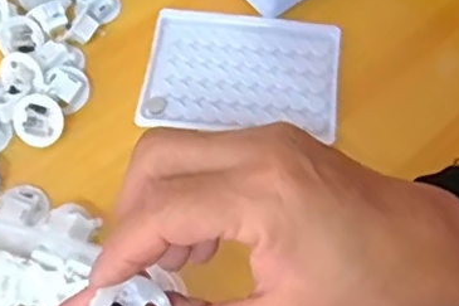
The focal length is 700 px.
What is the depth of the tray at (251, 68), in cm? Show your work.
Opposite edges: (146, 69), (339, 87)
Actual size ≈ 13.2 cm
Size in the image = sqrt((339 - 146)^2 + (87 - 69)^2) = 194 px
Distance = focal length * actual size / size in the image = 700 * 13.2 / 194 = 47.6 cm
